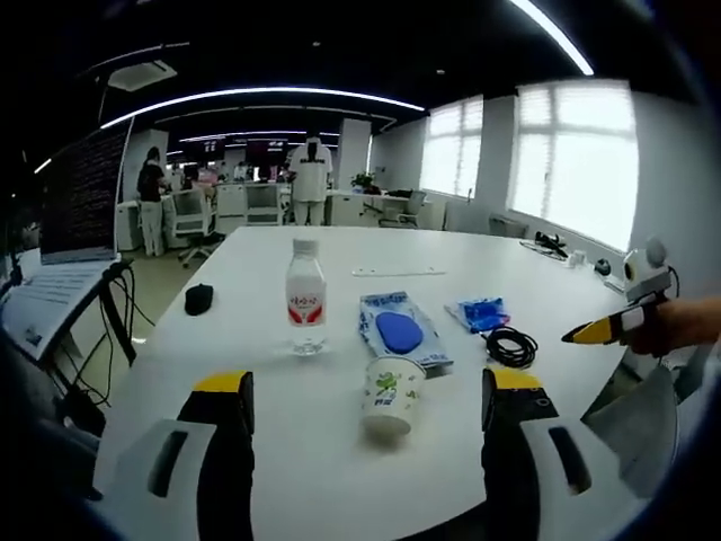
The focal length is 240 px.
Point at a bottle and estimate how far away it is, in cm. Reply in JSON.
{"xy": [304, 281], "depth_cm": 28.9}
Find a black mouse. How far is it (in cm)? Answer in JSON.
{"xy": [198, 298], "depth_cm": 38.6}
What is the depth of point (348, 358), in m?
0.340
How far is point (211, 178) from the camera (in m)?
2.766
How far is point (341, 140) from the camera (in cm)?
557.2
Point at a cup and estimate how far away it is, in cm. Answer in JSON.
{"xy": [394, 378], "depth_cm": 23.9}
